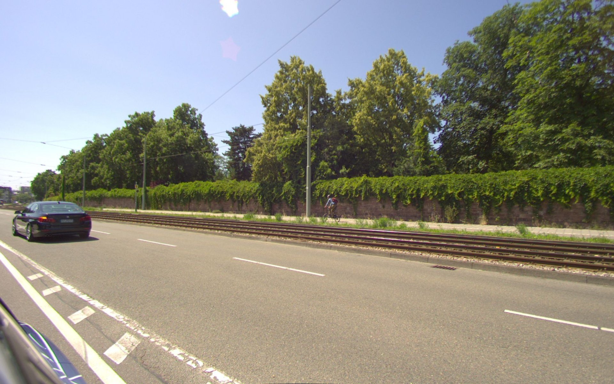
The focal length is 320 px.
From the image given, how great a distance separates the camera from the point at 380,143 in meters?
30.7

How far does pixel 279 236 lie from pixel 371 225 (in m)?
5.66

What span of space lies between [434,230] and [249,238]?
8454 mm

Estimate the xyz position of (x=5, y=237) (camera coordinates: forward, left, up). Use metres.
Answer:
(12.15, 11.29, -1.73)

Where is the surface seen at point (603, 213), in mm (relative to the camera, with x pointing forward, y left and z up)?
(14996, -14170, -1044)

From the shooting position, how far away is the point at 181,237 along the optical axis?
1213 cm

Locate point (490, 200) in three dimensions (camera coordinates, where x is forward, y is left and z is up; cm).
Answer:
(1790, -1058, -52)

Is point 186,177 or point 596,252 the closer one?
point 596,252

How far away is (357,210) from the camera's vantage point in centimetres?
2365

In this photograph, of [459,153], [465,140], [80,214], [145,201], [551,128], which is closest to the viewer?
[80,214]

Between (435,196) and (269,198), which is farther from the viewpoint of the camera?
(269,198)

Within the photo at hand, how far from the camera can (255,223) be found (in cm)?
1919

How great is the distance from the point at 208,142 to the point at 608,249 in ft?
182

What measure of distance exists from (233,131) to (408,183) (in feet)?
153

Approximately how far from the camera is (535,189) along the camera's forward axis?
54.0 feet

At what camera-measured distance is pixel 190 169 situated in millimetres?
50403

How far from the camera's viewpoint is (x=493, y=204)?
1789 centimetres

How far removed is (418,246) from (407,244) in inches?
13.7

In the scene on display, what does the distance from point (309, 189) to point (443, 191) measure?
10.4 meters

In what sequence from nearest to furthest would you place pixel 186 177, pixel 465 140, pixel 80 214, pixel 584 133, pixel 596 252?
pixel 596 252 < pixel 80 214 < pixel 584 133 < pixel 465 140 < pixel 186 177

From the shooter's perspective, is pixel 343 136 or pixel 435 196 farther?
pixel 343 136

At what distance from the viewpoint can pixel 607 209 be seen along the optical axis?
586 inches

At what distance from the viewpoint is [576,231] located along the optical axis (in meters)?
13.6
